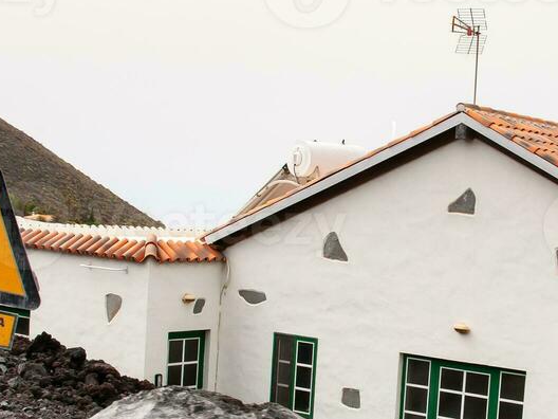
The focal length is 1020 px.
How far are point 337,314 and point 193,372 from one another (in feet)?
7.87

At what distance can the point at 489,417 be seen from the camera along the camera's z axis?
11245 mm

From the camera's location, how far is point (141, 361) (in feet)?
43.3

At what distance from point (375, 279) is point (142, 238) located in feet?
12.7

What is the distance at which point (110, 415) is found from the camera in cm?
831

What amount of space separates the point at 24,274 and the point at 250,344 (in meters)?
4.77

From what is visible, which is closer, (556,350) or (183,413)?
(183,413)

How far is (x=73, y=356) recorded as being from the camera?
12.7 meters

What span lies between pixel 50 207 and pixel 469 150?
163 ft

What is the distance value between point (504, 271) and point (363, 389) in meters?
2.36

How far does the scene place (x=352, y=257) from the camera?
12.6 metres

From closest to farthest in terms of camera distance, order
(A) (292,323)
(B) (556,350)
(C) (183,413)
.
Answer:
(C) (183,413) < (B) (556,350) < (A) (292,323)

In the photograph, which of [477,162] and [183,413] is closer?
[183,413]

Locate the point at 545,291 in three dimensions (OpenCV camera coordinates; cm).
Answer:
(292, 90, 1090)

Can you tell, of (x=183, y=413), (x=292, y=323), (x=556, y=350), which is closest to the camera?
(x=183, y=413)

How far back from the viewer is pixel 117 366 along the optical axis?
13472 millimetres

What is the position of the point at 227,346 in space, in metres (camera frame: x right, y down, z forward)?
(-0.67, 1.85, 13.75)

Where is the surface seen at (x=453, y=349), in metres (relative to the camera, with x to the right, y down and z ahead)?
(2.03, 1.62, 11.60)

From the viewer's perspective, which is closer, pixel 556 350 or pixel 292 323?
pixel 556 350

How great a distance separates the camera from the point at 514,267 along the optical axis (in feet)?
36.7

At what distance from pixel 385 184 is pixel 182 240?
3503 millimetres

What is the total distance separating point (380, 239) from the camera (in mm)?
12324

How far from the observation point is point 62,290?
1439 centimetres
